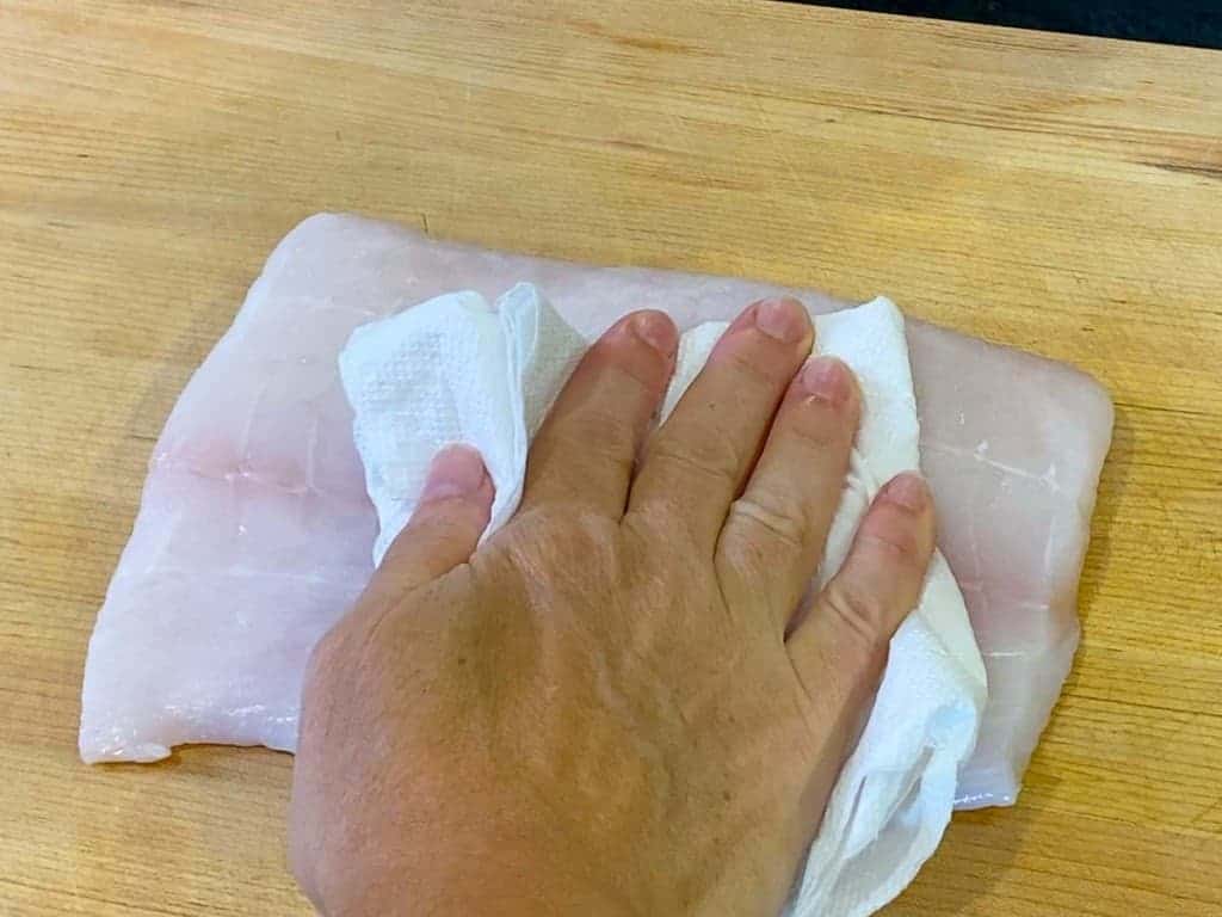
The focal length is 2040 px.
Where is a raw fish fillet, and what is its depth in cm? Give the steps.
Position in the image: (315, 522)
Edge pixels: (140, 515), (1092, 478)
Span in pixels = √((1092 - 140)² + (515 - 478)²) = 953 px
Physical span ≈ 19.5 cm
Distance from the camera = focal length × physical span / span in pixels = 2040 × 19.5 / 953 = 41.7 cm
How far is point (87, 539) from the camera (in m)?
0.436
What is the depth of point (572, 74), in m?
0.484
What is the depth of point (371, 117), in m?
0.484
